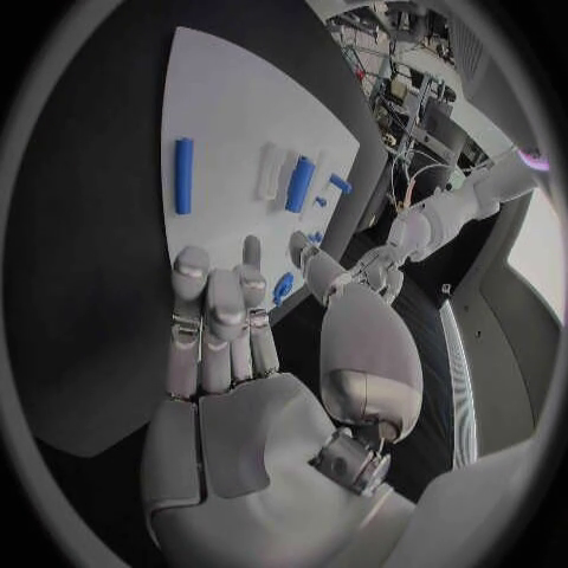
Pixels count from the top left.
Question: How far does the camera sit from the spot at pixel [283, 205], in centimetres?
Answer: Somewhere near 23.5 centimetres.

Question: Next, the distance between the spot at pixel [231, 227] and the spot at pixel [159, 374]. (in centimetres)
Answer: 25.0 centimetres or so.

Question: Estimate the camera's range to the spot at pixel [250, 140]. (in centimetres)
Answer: The camera is 13.7 centimetres from the spot at pixel [250, 140].

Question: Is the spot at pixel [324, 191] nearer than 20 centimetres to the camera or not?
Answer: No

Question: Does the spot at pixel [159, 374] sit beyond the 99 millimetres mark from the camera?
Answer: Yes

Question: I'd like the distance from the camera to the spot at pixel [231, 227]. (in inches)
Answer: 7.4 inches or so.

